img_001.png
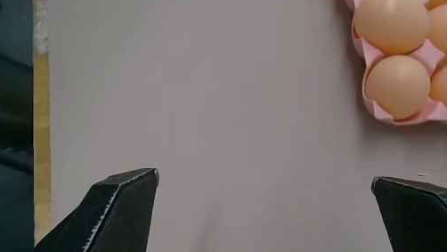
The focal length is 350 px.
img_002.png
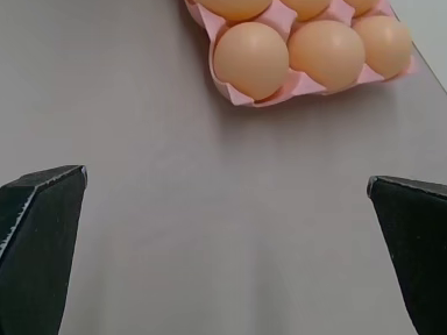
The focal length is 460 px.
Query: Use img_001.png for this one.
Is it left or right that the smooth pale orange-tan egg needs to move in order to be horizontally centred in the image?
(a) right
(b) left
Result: (b)
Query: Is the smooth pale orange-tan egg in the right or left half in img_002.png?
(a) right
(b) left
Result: (a)
